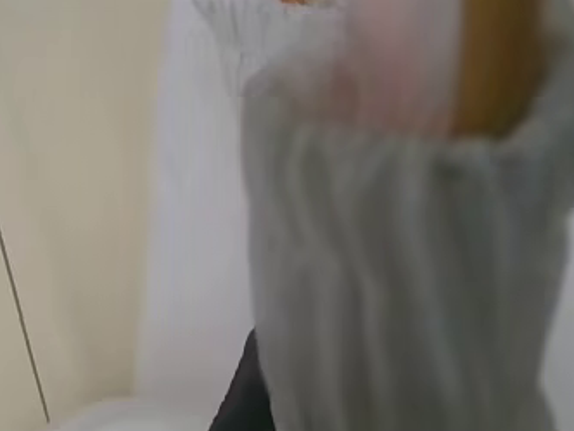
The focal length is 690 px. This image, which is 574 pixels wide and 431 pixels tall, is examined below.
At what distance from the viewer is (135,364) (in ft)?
0.694

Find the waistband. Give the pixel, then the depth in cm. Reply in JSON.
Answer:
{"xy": [407, 328], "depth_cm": 9.7}

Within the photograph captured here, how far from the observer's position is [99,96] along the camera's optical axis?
238 mm

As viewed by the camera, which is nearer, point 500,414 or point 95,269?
point 500,414

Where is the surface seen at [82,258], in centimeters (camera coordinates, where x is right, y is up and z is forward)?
(-6.9, -1.5, 22.9)

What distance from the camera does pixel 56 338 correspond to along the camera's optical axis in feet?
0.751

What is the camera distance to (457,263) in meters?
0.109

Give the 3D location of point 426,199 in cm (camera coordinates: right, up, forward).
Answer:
(2.2, 0.2, 11.1)

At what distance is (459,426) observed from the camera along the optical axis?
83mm

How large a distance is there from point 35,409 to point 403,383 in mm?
185

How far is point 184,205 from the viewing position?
21.2 centimetres

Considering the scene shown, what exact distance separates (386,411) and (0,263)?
0.680 feet

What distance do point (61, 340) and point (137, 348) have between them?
34 millimetres

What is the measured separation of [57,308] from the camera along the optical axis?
0.231 metres

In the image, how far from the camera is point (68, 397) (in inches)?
8.76

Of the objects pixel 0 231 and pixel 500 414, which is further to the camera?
pixel 0 231
